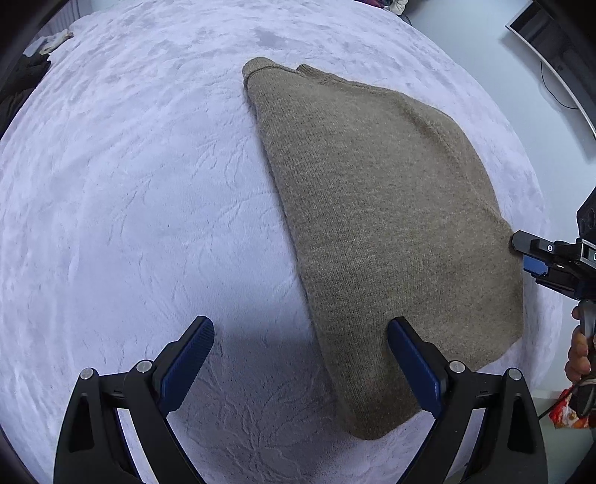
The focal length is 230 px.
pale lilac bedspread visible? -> Yes
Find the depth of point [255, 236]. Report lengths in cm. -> 14.2 cm
